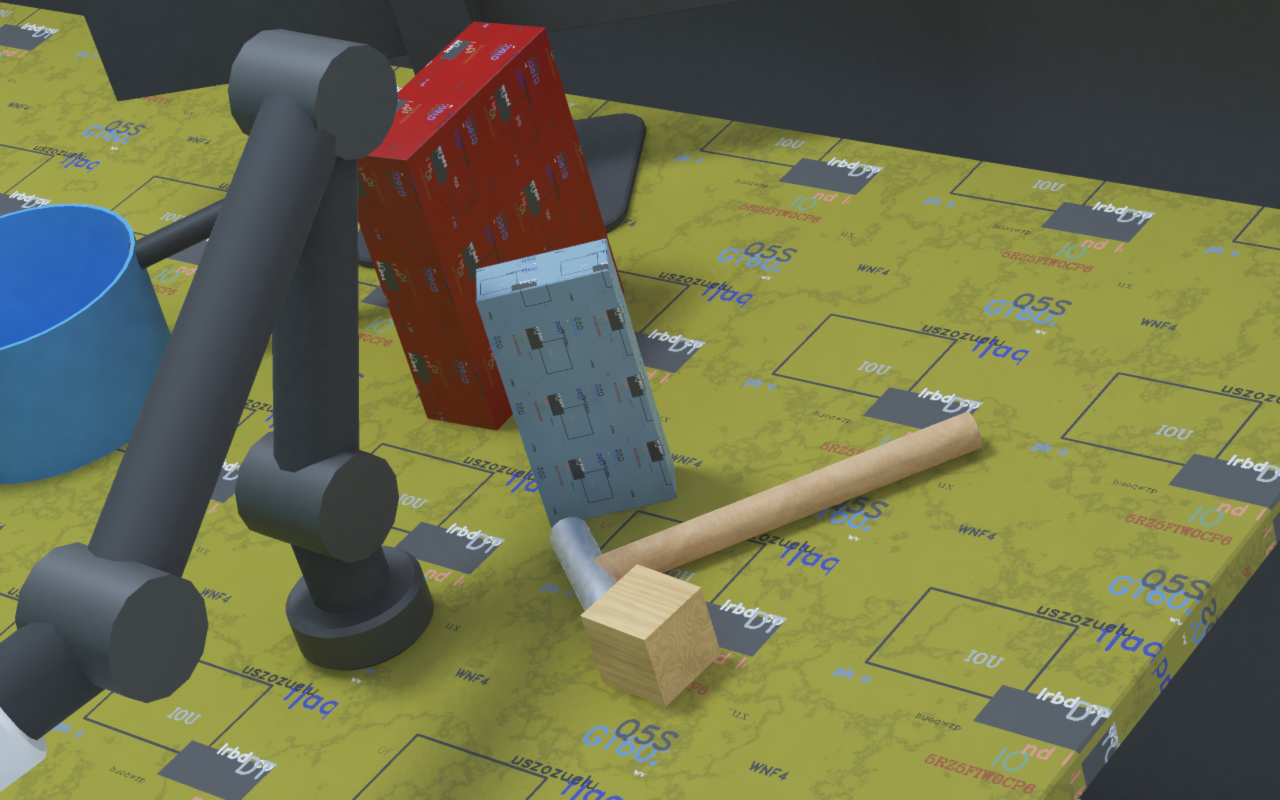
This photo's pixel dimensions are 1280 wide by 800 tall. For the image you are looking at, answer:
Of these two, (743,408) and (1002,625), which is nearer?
(1002,625)

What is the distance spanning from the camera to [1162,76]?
2.28 m

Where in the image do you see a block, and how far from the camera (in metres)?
[651,634], 1.874 metres

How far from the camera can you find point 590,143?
97.20 inches

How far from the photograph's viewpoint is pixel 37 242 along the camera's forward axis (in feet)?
7.86

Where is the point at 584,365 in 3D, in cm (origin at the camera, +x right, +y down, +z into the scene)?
(-3.6, -2.2, 200.9)

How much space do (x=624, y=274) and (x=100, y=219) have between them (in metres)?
0.40

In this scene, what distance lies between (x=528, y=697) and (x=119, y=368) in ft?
1.64

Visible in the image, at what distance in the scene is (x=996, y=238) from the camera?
2.23 meters

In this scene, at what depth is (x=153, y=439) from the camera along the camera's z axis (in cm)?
172.5

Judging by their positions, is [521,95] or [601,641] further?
[521,95]

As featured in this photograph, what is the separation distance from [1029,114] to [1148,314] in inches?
12.49

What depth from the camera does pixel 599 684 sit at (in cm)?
193.3

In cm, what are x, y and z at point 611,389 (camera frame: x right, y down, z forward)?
(-1.8, -0.7, 202.0)

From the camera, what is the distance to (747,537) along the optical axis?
2.01 metres

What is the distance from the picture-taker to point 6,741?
5.418 ft

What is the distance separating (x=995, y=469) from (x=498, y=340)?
1.080 ft

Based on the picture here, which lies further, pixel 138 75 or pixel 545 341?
pixel 138 75
